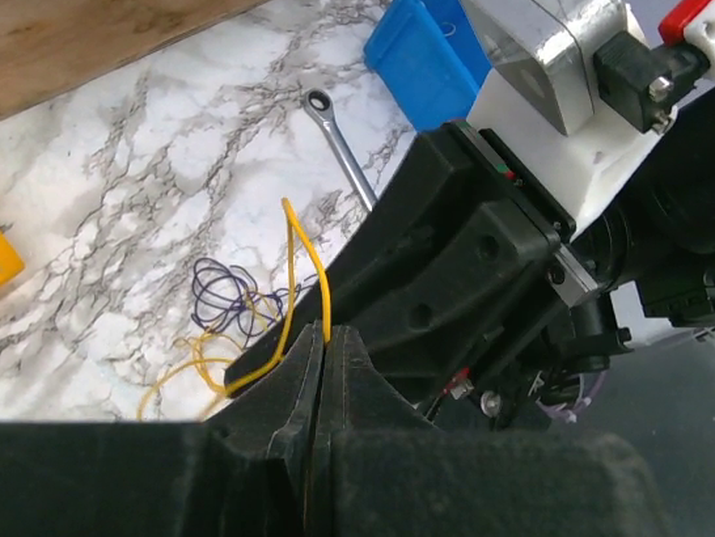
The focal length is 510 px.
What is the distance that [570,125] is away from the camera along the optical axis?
0.490 feet

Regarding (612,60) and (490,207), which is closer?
(612,60)

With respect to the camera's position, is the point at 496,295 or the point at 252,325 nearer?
the point at 496,295

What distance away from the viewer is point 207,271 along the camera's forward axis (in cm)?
46.7

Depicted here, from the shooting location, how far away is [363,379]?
10.0 cm

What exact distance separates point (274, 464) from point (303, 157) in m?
0.526

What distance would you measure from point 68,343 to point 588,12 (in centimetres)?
41.3

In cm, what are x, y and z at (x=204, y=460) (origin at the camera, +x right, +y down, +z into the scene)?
(-1.1, 1.4, 3.7)

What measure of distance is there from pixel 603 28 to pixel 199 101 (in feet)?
1.529

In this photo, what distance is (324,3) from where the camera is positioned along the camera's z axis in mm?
642

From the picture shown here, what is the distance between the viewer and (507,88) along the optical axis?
0.550 ft

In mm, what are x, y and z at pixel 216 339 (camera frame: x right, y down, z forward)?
(-124, 63, 451)

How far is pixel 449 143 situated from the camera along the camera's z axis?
6.80 inches

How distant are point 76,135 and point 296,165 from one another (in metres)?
0.208

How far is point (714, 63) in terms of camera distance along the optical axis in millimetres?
136

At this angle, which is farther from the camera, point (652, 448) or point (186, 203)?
point (652, 448)

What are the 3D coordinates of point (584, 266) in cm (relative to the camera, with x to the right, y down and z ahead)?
(7.2, -0.1, 16.3)

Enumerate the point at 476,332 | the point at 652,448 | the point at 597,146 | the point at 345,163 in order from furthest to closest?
the point at 652,448 → the point at 345,163 → the point at 476,332 → the point at 597,146

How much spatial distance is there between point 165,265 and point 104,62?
0.202m

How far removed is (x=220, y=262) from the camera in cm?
47.5

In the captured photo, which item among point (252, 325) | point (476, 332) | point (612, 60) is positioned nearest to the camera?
point (612, 60)

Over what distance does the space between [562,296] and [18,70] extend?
0.484 metres

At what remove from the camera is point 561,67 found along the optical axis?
0.128 metres
